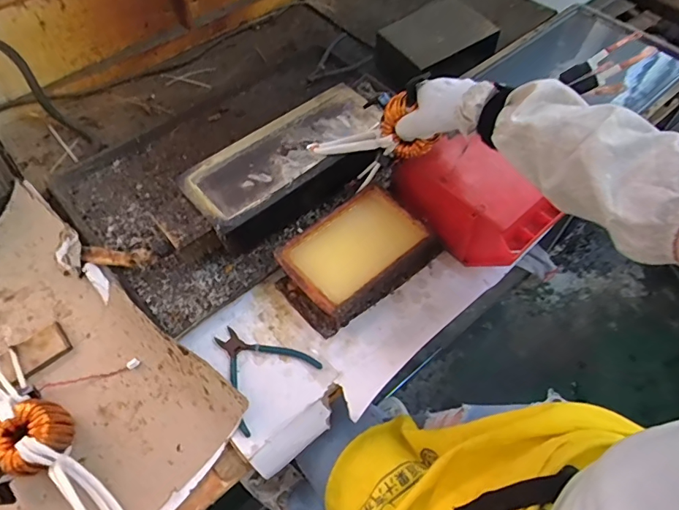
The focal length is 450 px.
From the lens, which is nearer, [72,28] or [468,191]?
[468,191]

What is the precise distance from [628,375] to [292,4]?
1567mm

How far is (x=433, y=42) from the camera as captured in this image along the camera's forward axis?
3.033 ft

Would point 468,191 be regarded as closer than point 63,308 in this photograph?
Yes

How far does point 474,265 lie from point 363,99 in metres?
0.340

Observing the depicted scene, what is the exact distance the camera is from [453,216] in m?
0.648

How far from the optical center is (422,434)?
1.978 feet

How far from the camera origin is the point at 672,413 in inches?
56.27

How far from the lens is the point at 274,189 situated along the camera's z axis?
0.682 metres

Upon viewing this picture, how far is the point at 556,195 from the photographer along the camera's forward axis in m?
0.426

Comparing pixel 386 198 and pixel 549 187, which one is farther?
pixel 386 198

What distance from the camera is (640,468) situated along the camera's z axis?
0.249 meters

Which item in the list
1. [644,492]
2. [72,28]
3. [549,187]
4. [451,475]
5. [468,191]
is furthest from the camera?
[72,28]

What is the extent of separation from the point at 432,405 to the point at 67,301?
3.515 ft

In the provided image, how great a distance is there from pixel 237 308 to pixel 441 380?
3.148 ft

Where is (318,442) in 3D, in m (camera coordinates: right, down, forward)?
(-0.029, 0.266, 0.640)

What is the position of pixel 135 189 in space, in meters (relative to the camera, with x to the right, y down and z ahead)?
(-0.355, -0.115, 0.801)

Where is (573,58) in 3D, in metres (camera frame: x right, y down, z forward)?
(0.641, -0.537, 1.215)

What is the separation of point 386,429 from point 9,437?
471 millimetres

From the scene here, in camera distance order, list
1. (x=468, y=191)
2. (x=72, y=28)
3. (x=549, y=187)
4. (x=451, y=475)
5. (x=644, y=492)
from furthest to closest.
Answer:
1. (x=72, y=28)
2. (x=468, y=191)
3. (x=451, y=475)
4. (x=549, y=187)
5. (x=644, y=492)

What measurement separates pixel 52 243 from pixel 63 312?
114 millimetres

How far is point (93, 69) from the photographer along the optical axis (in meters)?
0.971

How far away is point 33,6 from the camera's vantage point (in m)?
0.834
